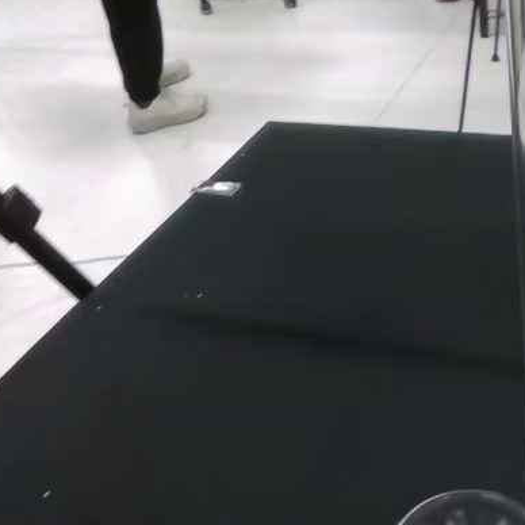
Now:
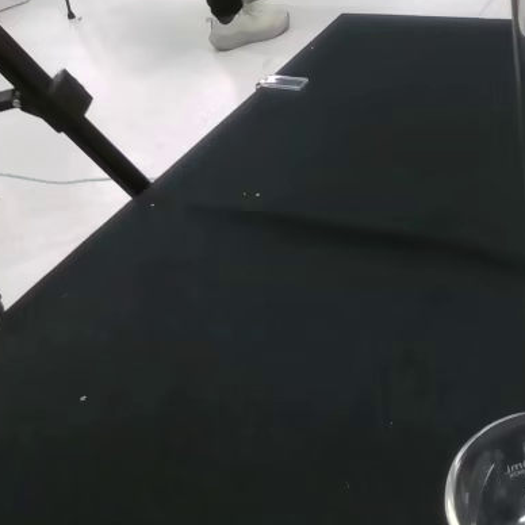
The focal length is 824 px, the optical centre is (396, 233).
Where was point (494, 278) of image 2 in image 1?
[416, 369]
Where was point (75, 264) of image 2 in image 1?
[27, 368]
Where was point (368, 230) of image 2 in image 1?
[303, 328]
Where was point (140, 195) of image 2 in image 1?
[85, 299]
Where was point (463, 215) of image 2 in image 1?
[387, 313]
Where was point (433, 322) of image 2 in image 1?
[365, 412]
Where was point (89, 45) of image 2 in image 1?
[2, 129]
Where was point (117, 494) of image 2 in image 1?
out of view
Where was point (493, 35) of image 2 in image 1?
[408, 144]
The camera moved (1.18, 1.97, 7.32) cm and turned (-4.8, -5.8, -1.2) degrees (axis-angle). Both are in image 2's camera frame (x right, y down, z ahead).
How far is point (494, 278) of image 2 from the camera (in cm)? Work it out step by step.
Match in image 1: (416, 369)
Lens distortion: small
Without the rotation = (416, 369) rotated by (4.8, 5.8, 1.2) degrees = (497, 301)
Shift in y = 301 - 278 = 23 px
Pixels from centre = 301 - 233 = 68 px
Depth = (focal length · move down - pixels from centre · move ahead) / shift = (824 · 1.97 - 68 · 7.32) / 23 = (1623.28 - 497.76) / 23 = 1125.52 / 23 = 48.9 cm
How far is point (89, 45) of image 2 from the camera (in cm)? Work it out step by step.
Match in image 1: (2, 129)
Lens distortion: too large to triangulate
Depth ≈ 282.9 cm
